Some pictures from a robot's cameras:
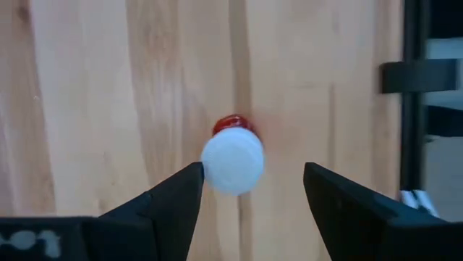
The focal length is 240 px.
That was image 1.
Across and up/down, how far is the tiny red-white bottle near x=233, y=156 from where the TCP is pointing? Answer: 1.0 cm left; 0.9 cm up
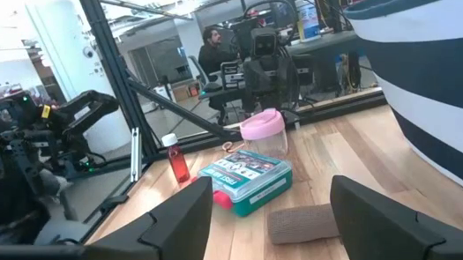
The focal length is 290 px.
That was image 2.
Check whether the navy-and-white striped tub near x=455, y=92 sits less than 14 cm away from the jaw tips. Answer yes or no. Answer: no
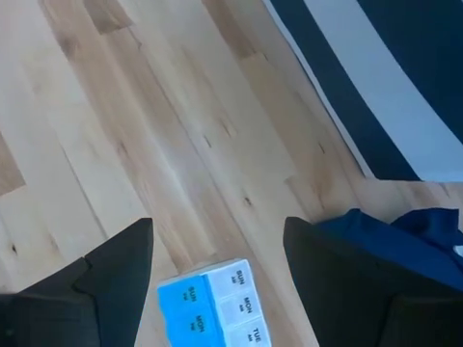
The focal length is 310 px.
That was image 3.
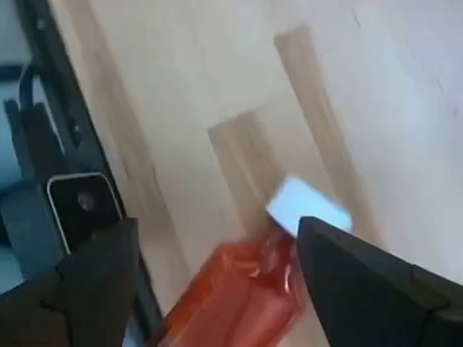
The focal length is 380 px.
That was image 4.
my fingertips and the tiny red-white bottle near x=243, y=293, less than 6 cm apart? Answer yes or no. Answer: no
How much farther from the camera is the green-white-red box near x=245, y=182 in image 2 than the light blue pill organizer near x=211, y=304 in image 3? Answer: 16.5 cm
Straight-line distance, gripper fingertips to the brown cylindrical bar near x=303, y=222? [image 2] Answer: around 25.7 cm
